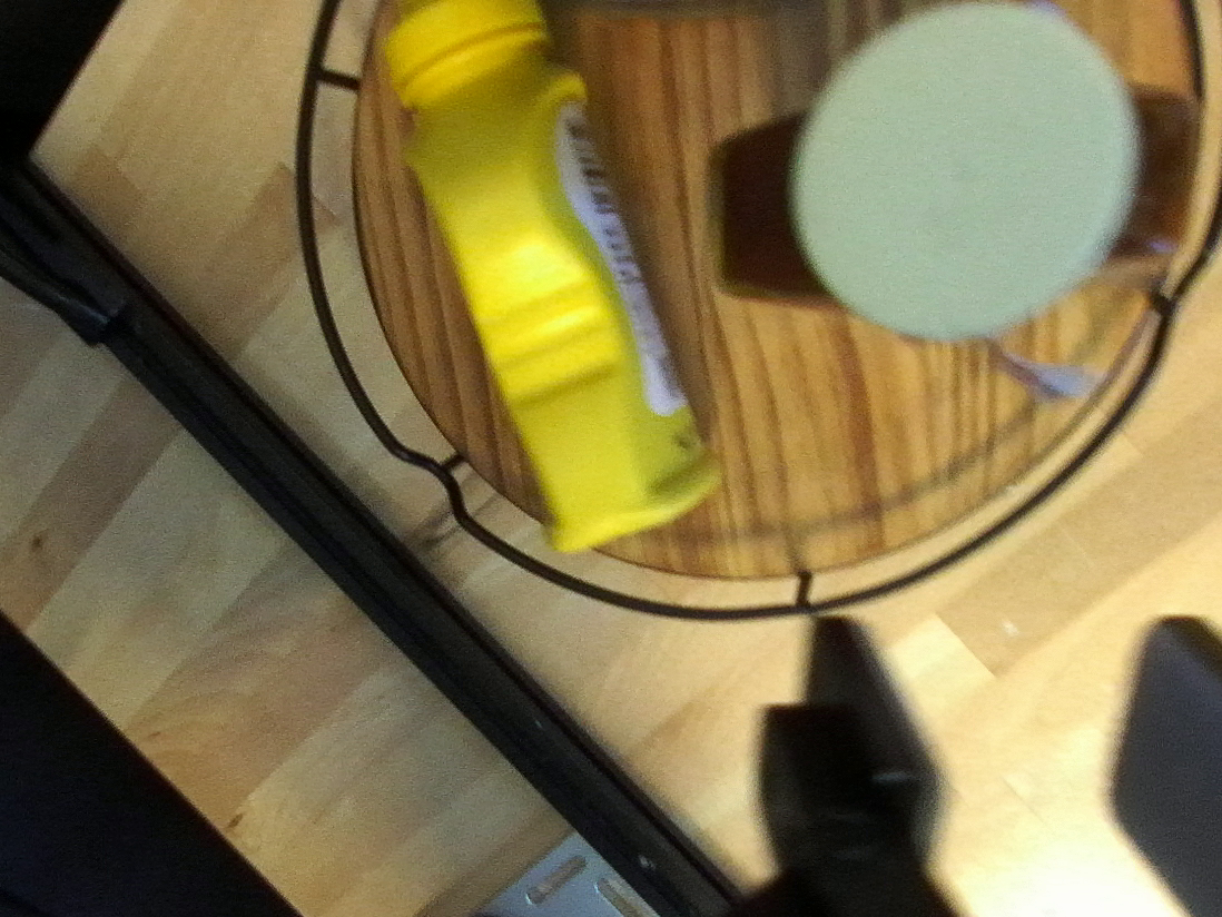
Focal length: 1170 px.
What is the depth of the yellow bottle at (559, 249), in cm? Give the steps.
True size ≈ 4.2 cm
Edges: (459, 284), (626, 227)
Size in the image = √((626 − 459)² + (284 − 227)²) = 176 px
Depth = focal length × true size ÷ size in the image = 1170 × 4.2 ÷ 176 = 27.9 cm
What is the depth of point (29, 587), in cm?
47.1
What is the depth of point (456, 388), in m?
0.366
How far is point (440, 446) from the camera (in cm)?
39.3
